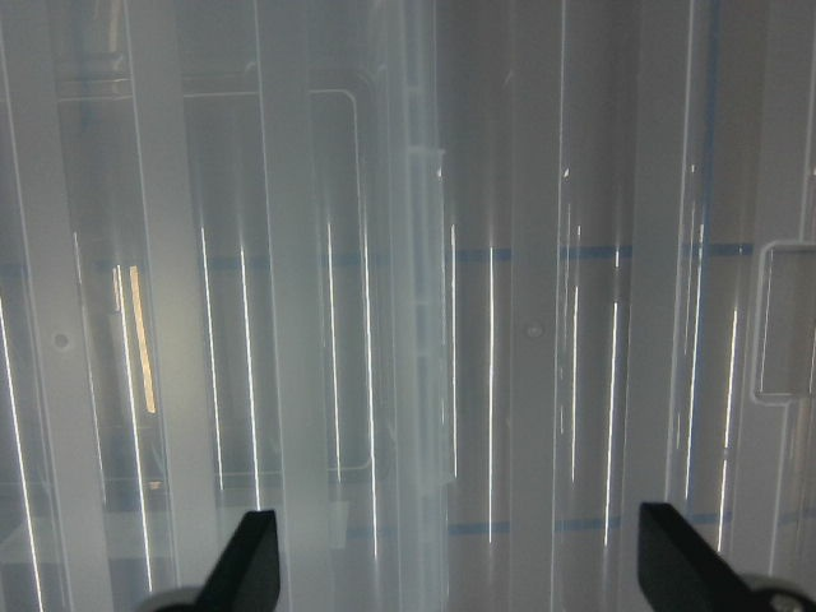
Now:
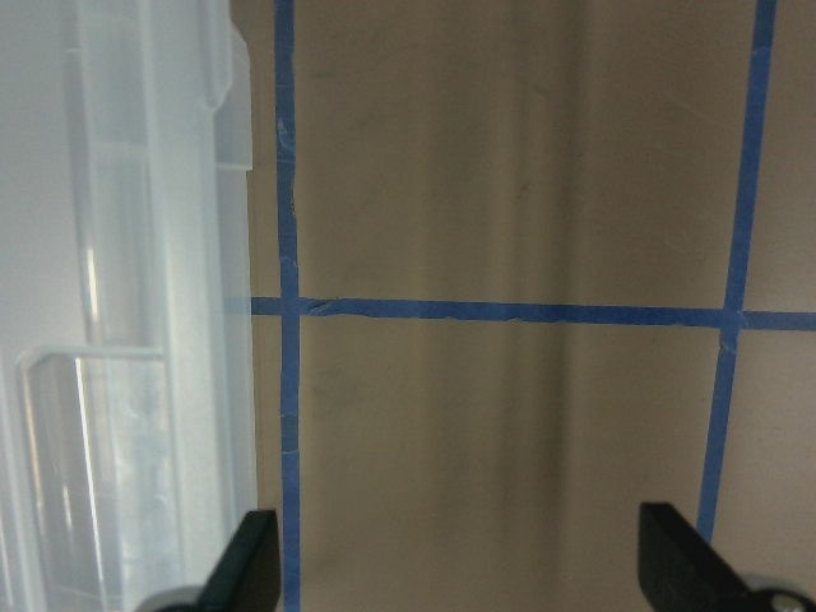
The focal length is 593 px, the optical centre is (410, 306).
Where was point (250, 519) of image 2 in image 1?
on the gripper
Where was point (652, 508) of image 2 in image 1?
on the gripper
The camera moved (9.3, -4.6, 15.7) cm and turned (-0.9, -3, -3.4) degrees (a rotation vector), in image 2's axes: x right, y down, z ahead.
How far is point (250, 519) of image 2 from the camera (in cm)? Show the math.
In image 1: it moves with the camera, so can't triangulate
Depth by eye ≈ 13.8 cm
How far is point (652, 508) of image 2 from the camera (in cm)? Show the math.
In image 1: it moves with the camera, so can't triangulate
Depth by eye ≈ 13.9 cm
